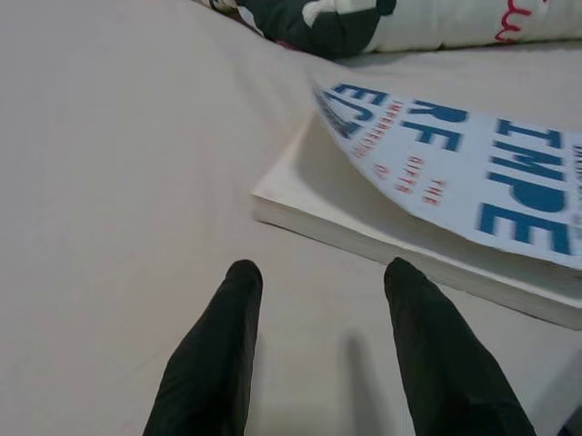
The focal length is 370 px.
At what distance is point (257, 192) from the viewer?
0.226 metres

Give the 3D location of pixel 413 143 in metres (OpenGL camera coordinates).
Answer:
(0.078, 0.049, -0.242)

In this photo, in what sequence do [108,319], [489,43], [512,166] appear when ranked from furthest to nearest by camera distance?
[489,43]
[512,166]
[108,319]

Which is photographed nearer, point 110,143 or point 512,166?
point 512,166

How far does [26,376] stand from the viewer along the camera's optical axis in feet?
0.532

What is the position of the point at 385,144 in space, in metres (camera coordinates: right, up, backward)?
(0.059, 0.048, -0.243)

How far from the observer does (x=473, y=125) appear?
249mm

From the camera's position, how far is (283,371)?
15.6 centimetres

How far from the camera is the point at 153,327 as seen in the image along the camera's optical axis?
6.82 inches

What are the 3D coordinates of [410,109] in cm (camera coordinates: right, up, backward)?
(8.4, 7.8, -26.7)

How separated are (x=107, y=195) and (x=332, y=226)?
145mm

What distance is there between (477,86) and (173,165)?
23.3 centimetres

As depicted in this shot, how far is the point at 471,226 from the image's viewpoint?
186 millimetres

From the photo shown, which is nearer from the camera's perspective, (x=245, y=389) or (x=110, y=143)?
(x=245, y=389)

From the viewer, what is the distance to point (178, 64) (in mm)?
346

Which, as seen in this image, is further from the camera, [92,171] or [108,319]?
[92,171]

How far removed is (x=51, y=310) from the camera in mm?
183

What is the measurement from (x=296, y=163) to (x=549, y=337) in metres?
0.161

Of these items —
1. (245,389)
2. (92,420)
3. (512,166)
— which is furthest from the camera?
(512,166)

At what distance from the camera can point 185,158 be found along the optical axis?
25.4cm

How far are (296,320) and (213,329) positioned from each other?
0.103 metres

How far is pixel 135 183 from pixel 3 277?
0.088 m
